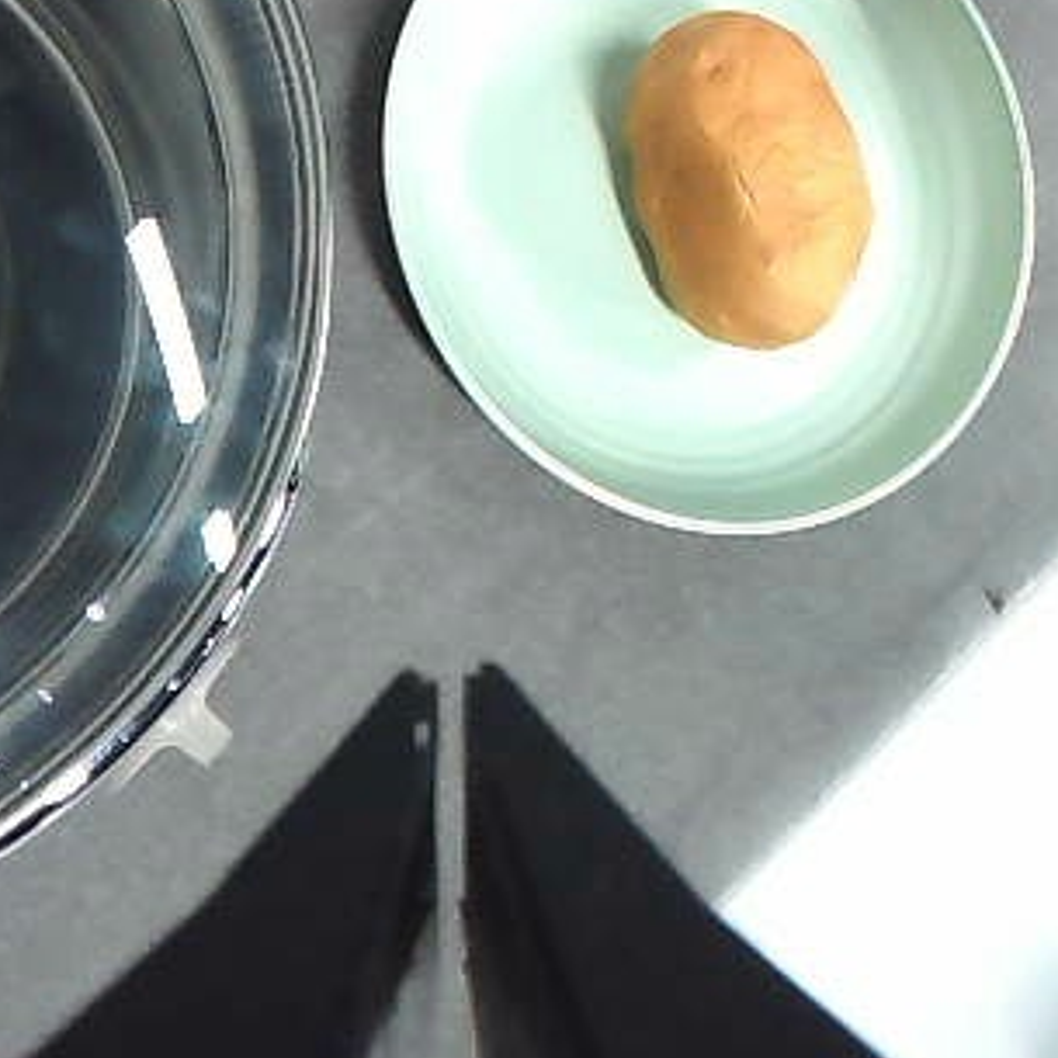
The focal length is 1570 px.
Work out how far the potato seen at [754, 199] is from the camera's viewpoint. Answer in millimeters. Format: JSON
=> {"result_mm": 421}
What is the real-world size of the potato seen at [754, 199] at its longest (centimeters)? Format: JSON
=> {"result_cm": 10}
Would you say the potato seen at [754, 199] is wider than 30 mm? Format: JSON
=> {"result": true}
